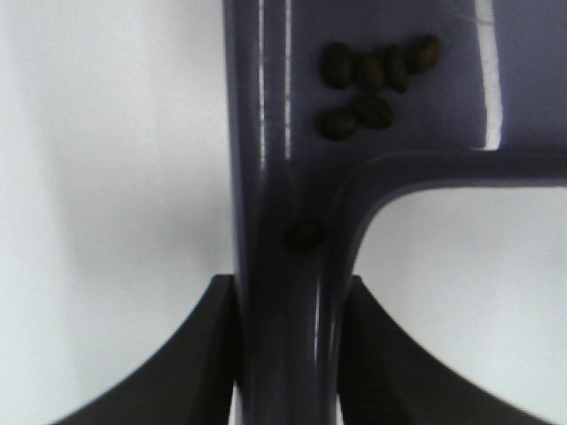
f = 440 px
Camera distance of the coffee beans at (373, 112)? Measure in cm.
Approx. 13 centimeters
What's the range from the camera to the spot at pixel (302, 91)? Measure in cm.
Approx. 13 centimeters
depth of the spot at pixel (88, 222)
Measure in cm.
Approx. 16 centimeters
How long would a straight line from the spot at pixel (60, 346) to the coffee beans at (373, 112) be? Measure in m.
Approx. 0.15 meters
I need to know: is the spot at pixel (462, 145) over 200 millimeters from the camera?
No
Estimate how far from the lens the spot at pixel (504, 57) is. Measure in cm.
Approx. 13 centimeters
